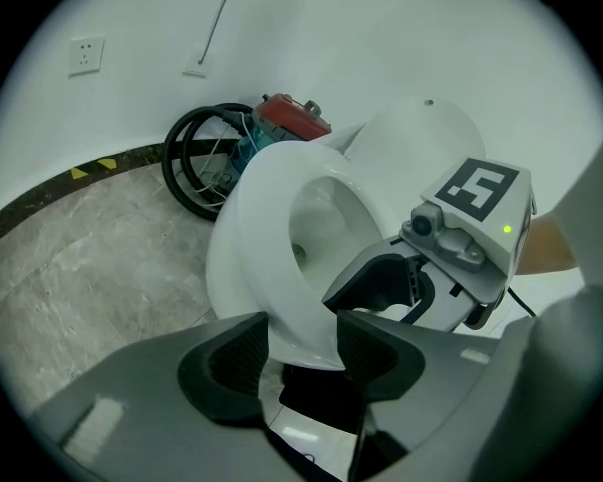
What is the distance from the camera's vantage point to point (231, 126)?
44.8cm

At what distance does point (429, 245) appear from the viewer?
10.3 centimetres

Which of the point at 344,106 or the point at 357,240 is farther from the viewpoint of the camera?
the point at 344,106

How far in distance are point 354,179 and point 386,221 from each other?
5.10 inches

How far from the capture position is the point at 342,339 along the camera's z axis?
84 mm

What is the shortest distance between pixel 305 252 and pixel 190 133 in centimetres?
60.4

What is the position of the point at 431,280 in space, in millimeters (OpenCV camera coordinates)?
(98, 30, 91)

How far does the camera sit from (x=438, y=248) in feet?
0.310

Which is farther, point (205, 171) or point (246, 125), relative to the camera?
point (205, 171)

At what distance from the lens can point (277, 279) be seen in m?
0.108

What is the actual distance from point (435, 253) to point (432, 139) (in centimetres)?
41.6

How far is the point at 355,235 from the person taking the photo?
0.391m

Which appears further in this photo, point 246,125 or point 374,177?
point 246,125

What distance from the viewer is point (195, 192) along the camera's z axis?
1.598ft

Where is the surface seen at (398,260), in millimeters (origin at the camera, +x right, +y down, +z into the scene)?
(87, 18, 121)

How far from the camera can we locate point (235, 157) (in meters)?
0.548

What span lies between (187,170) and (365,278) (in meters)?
0.634

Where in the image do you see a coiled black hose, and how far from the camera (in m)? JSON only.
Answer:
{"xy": [200, 158], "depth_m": 0.568}
